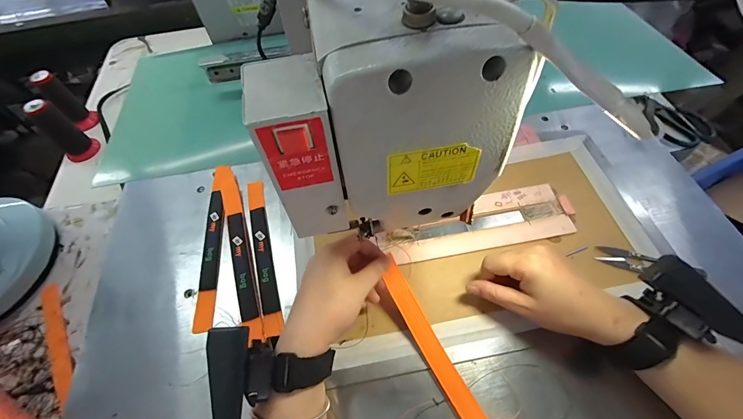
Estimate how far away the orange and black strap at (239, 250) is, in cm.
40.2
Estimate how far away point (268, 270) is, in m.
0.391
